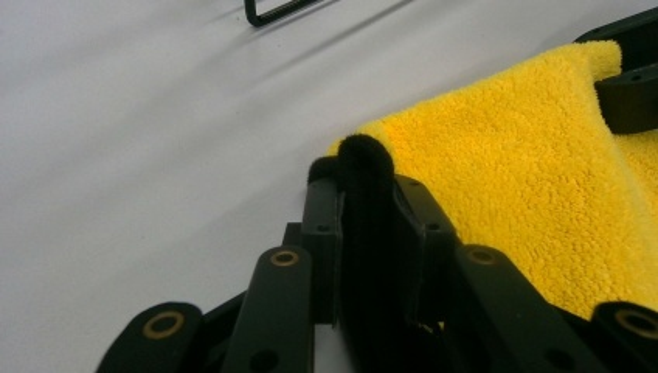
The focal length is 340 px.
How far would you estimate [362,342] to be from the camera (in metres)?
0.08

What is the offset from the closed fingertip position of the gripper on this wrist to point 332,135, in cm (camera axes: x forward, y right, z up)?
(1.9, -0.8, 2.7)

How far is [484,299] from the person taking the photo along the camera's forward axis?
0.06 meters

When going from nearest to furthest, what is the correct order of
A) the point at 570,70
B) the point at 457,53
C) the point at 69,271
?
the point at 69,271 → the point at 570,70 → the point at 457,53

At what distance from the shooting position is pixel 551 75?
0.404 ft

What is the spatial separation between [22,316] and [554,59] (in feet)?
0.63

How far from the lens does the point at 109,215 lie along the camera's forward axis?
10.7cm

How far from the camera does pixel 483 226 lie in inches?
3.97

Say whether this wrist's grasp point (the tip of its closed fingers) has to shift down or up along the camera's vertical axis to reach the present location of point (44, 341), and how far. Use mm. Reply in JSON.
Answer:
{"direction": "down", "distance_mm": 34}

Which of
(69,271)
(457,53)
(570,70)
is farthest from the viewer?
(457,53)

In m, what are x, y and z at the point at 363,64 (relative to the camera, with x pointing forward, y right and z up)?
(0.151, 0.015, 0.055)

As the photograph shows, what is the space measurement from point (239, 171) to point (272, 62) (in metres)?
0.05

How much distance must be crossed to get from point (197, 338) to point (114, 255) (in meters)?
0.06

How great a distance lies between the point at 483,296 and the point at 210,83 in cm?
12.2

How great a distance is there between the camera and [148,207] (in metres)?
0.11

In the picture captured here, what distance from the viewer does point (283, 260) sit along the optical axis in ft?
0.22

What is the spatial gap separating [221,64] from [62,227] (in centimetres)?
8.2

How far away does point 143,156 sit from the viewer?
117 millimetres

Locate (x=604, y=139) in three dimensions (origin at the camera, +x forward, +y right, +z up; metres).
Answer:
(0.113, 0.093, 0.016)

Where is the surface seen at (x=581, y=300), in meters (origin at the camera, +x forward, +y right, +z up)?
(0.090, 0.068, -0.031)

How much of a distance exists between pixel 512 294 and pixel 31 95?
161 millimetres

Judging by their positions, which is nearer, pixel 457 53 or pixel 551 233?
pixel 551 233

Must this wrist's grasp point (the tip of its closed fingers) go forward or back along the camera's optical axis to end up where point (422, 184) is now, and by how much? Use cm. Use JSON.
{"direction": "back", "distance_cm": 1.8}

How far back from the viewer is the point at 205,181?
117 millimetres

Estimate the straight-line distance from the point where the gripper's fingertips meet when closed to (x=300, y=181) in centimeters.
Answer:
2.4

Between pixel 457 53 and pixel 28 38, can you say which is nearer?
pixel 28 38

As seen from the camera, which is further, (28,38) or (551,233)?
(28,38)
